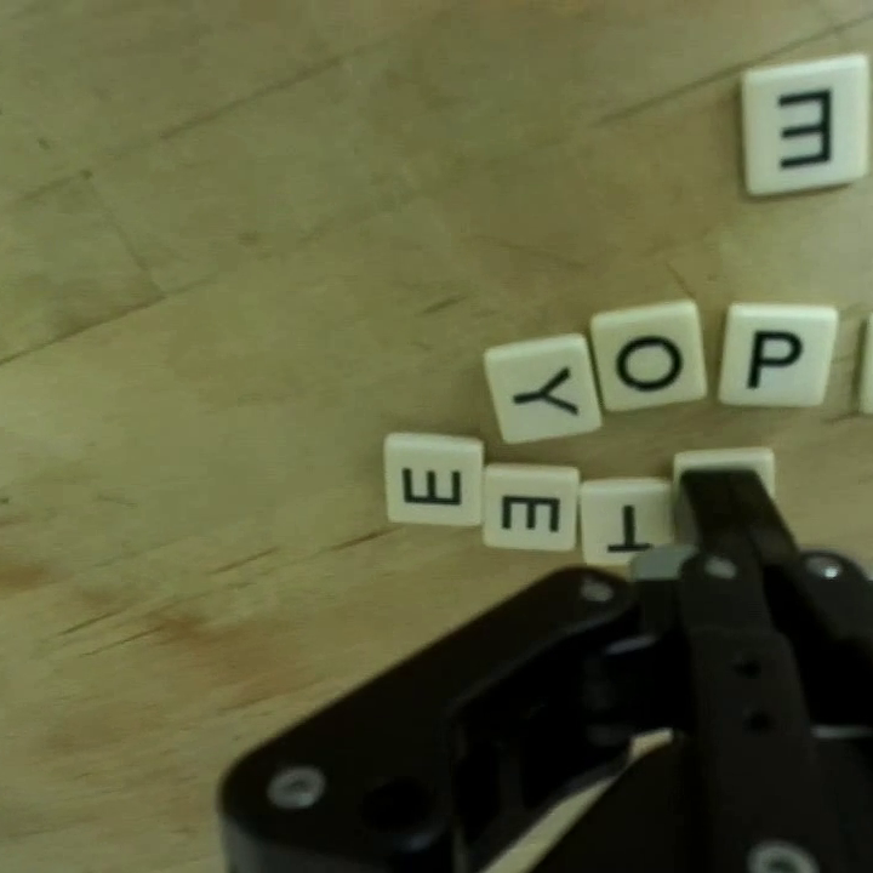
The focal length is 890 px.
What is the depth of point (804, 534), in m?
0.180
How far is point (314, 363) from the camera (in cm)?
16.5
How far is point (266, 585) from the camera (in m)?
0.192
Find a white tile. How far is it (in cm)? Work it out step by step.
Location: (804, 98)
Edge pixels: (742, 128), (868, 121)
Size in pixels = √((868 − 742)² + (128 − 121)²) = 126 px
Actual size ≈ 1.9 cm
Depth = focal length × actual size ÷ size in pixels = 890 × 1.9 ÷ 126 = 13.4 cm
